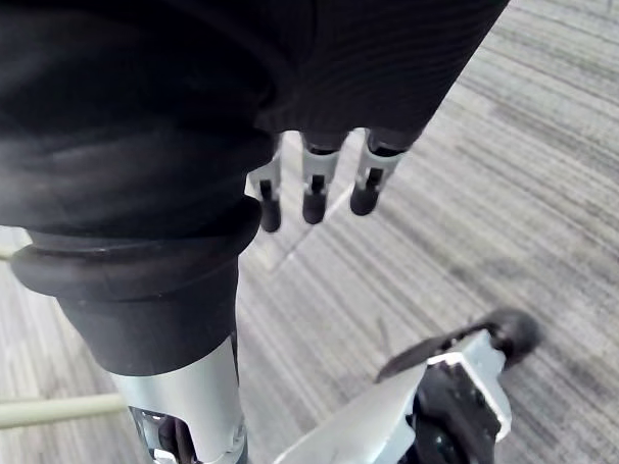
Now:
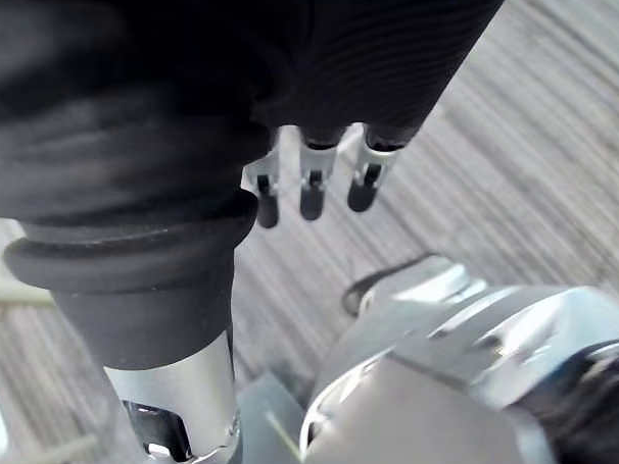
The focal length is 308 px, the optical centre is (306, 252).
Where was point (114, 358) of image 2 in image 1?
on the gripper
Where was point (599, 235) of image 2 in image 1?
out of view
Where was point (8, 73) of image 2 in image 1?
on the gripper
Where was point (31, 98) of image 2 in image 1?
on the gripper
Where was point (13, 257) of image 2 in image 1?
on the gripper
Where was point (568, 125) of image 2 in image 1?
out of view
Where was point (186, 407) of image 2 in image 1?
on the gripper
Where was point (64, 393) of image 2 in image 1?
out of view
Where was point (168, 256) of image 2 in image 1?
on the gripper
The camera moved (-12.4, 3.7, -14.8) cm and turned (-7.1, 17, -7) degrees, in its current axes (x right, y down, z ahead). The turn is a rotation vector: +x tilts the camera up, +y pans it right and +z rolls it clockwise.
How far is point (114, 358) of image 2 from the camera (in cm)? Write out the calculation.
In image 1: it moves with the camera, so can't triangulate
Estimated depth: about 6.2 cm
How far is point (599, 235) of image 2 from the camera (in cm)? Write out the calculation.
In image 1: out of view, so can't triangulate
Estimated depth: about 51.2 cm
